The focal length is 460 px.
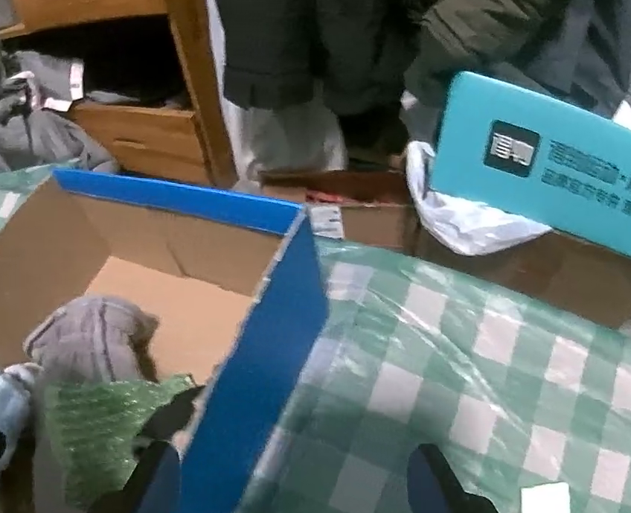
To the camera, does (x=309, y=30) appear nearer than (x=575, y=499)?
No

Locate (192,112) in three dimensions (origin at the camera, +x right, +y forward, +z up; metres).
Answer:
(-0.219, 0.795, 0.269)

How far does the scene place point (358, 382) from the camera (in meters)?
0.30

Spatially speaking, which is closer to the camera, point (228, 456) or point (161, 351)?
point (228, 456)

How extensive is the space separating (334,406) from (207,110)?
65.7 cm

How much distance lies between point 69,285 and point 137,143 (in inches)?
24.62

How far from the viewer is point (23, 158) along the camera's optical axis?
2.533ft

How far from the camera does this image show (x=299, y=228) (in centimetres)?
23.5

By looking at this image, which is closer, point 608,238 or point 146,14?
point 608,238

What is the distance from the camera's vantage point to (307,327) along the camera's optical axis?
11.58 inches

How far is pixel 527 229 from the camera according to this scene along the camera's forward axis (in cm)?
45.4

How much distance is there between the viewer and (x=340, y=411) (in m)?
0.29

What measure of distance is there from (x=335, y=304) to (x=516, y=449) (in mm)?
168

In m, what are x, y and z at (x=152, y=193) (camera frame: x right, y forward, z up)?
(-0.106, 0.289, 0.044)

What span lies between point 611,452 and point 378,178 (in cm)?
57.7

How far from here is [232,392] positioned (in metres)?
0.20

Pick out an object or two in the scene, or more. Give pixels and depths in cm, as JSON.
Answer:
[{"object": "teal box", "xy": [574, 192], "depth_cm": 42.3}]

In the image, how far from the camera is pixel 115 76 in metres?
0.97
